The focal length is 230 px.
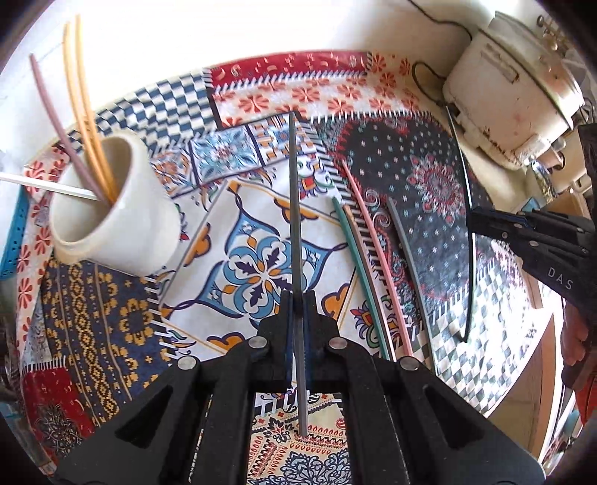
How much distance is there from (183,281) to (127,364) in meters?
0.102

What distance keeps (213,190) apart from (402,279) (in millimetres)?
200

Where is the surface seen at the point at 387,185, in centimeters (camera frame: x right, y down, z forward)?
(9.9, -6.1, 23.8)

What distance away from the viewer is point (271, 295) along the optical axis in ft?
0.603

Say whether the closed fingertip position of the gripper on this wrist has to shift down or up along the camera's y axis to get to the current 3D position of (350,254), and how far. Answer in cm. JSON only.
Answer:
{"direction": "up", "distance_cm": 2.2}

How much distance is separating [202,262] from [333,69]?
33.0 centimetres

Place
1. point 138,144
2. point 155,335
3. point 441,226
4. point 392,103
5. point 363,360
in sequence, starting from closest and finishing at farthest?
1. point 363,360
2. point 138,144
3. point 155,335
4. point 441,226
5. point 392,103

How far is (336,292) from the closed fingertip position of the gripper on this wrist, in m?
0.071

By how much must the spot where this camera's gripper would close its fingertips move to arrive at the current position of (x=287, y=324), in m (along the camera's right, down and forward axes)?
(-0.004, 0.000, -0.040)

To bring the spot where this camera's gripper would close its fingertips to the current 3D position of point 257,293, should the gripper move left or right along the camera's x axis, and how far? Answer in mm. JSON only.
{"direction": "left", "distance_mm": 34}

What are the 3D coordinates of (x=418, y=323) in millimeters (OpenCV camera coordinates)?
(117, 81, 192)

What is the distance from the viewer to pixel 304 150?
0.235 meters

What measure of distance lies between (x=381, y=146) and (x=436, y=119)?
0.574ft

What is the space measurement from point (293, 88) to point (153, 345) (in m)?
0.349

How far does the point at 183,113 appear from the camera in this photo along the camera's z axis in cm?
23.5

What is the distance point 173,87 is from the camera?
0.692 ft

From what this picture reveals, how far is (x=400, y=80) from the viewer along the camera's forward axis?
1.081 ft

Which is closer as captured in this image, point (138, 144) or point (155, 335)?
point (138, 144)

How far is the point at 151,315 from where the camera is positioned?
16.0 cm

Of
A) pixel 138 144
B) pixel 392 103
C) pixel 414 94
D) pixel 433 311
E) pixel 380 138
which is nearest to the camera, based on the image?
pixel 138 144

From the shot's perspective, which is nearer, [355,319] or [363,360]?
[363,360]

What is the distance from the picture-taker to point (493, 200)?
0.891ft

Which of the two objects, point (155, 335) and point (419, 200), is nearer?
point (155, 335)

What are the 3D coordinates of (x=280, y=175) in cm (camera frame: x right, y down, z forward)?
(-1.9, -6.4, 22.1)

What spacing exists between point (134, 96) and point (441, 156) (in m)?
0.428

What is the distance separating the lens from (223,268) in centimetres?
18.5

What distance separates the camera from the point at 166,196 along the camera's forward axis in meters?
0.165
